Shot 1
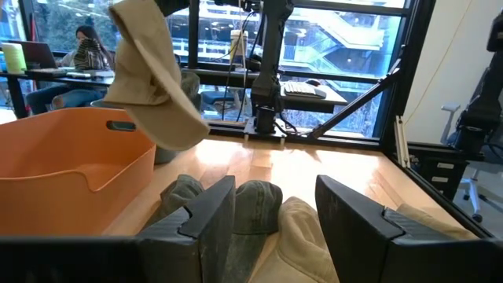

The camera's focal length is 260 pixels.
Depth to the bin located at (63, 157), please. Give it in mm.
I'd estimate 465 millimeters.
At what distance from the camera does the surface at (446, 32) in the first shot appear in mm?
Estimated at 2391 millimeters.
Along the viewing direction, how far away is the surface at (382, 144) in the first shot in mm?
Around 732 millimeters.
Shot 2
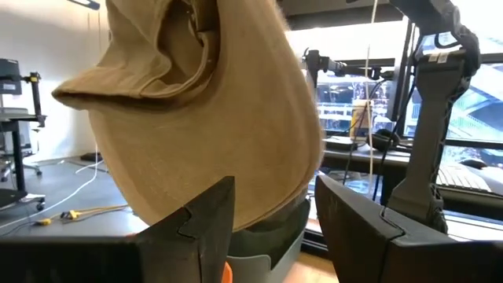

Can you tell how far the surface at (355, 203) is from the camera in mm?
77 millimeters from the camera.
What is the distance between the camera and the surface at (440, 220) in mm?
I'd say 431 millimeters.
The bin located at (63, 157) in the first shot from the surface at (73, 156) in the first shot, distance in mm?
My estimate is 20 millimeters.
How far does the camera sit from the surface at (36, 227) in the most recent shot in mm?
2252 millimeters, roughly.
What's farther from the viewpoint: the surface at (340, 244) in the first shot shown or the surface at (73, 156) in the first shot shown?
The surface at (73, 156) in the first shot shown lies farther out.
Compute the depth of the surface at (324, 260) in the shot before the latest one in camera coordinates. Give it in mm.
That's 252 millimeters.
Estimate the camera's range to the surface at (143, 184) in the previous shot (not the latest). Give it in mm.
About 421 millimeters from the camera.
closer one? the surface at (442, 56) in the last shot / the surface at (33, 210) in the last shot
The surface at (442, 56) in the last shot, by the look of it.
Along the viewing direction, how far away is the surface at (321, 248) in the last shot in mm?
The surface at (321, 248) in the last shot sits about 533 millimeters away.
